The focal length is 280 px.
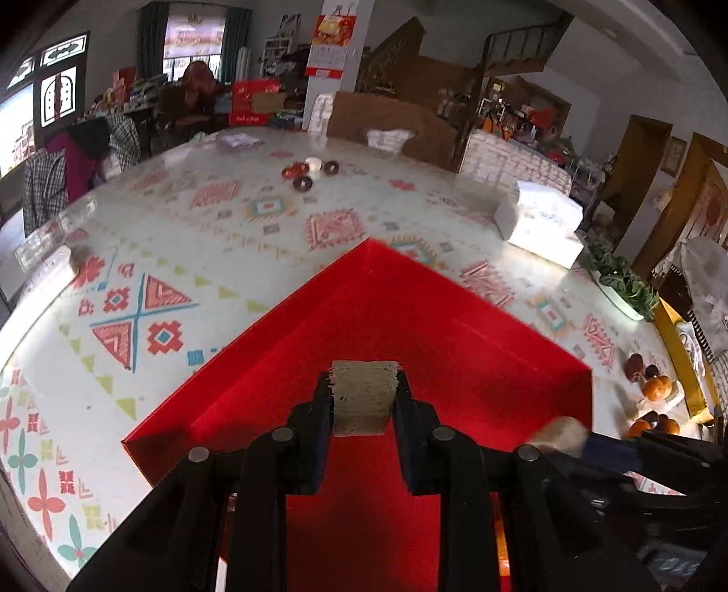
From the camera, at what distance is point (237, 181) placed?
0.363 meters

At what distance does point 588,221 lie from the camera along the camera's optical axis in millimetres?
2741

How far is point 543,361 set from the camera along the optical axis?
0.647ft

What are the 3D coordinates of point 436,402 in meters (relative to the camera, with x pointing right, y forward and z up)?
(0.049, 0.177, -0.064)

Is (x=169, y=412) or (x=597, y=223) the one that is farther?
(x=597, y=223)

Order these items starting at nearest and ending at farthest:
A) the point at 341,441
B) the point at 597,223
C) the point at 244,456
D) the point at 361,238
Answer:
the point at 244,456
the point at 341,441
the point at 361,238
the point at 597,223

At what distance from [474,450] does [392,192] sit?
416 millimetres

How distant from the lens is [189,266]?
0.741 ft

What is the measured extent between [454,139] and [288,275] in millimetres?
801

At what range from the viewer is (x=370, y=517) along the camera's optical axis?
119 millimetres

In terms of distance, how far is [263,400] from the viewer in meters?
0.155

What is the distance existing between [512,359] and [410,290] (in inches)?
4.26

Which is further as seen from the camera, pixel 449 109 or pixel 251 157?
pixel 449 109

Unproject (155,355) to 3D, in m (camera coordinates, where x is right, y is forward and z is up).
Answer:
(-0.149, 0.159, -0.035)

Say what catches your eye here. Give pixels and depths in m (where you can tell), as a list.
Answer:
- potted green plant [624, 283]
- red tray [319, 310]: 0.213 m
- white tissue box [542, 223]: 0.343 m

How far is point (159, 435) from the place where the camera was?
0.109 m

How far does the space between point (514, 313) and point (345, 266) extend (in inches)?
7.25

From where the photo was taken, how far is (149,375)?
5.79 inches
